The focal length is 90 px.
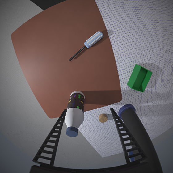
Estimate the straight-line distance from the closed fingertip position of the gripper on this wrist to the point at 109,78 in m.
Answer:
0.188

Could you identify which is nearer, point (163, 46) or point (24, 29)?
point (24, 29)

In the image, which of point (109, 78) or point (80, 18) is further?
point (109, 78)

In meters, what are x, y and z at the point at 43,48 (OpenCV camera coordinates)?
(-0.158, -0.139, 0.277)

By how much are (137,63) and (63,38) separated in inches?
11.76

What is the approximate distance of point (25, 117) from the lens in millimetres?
1550

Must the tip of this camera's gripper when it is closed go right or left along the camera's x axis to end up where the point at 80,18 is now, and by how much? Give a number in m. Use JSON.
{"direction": "left", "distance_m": 0.024}

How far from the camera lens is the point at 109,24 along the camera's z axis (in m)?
0.245

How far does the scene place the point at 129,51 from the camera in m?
0.282

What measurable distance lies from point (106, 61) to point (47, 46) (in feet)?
0.729

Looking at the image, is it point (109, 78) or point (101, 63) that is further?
point (109, 78)

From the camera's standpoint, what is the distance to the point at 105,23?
0.243m

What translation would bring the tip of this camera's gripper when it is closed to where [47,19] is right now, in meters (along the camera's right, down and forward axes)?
(-0.145, -0.292, 0.054)

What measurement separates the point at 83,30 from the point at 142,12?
0.859 feet

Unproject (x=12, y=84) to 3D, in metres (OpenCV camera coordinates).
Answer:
(-1.378, -0.037, 1.222)

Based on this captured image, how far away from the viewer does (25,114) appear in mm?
1508

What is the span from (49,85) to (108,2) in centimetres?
40.1

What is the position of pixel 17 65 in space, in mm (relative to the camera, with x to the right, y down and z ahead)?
(-1133, -341, 1087)

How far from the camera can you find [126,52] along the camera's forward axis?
0.284 metres

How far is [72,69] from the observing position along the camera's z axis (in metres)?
0.312

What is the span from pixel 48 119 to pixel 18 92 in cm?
78.6

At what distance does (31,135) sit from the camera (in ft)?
6.142

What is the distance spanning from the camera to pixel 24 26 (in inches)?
9.07

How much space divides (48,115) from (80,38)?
38.3 cm
